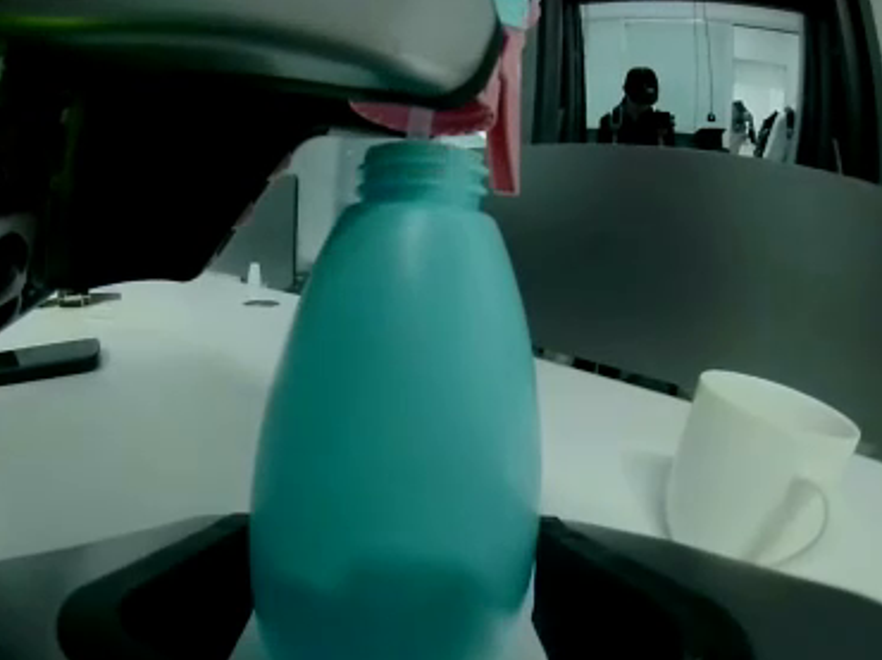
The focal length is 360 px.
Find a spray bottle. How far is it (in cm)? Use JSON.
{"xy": [394, 449], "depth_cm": 6.0}
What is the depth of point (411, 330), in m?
0.06
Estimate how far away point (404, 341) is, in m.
0.06
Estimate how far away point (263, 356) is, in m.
0.36
